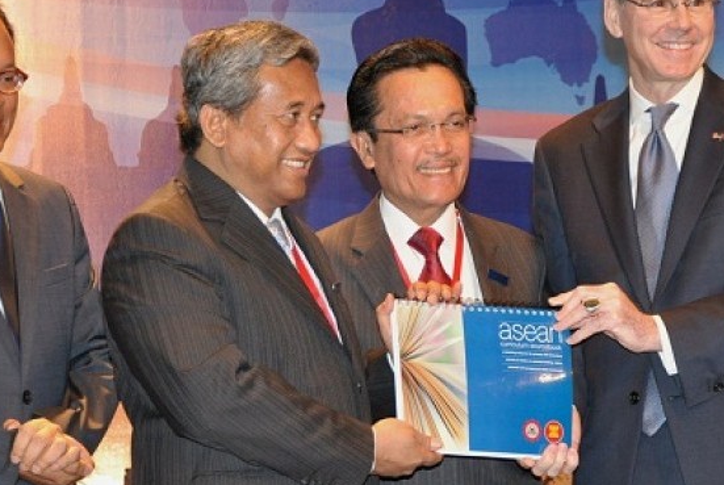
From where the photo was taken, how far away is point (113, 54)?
5093mm

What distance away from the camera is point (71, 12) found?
200 inches

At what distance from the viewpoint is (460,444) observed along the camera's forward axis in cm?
301

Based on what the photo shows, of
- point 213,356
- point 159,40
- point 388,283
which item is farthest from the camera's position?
point 159,40

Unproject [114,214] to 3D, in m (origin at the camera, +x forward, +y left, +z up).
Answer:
(5.13, 0.86, 0.10)

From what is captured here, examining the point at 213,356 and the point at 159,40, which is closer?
the point at 213,356

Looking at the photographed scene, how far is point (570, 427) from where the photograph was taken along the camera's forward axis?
3102mm

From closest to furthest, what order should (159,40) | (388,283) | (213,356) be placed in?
(213,356) < (388,283) < (159,40)

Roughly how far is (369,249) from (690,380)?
0.76 m

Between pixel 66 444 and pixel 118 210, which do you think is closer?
pixel 66 444

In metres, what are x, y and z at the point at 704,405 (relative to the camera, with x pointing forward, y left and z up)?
(3.19, -0.74, -0.35)

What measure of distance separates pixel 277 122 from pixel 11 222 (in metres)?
0.69

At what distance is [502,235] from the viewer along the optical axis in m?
3.47

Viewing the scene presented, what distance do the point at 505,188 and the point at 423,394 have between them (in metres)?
2.40

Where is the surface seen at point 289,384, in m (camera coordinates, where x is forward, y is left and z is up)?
(2.82, 0.14, -0.27)

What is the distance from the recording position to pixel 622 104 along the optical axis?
352 centimetres

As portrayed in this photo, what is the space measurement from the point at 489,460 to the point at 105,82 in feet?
7.93

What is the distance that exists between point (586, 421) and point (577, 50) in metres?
2.29

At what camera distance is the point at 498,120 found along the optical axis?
17.5 ft

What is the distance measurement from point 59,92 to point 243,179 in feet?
7.47

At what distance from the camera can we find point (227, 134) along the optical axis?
2982 millimetres

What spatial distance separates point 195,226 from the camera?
2849 millimetres

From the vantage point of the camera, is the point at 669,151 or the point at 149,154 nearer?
the point at 669,151
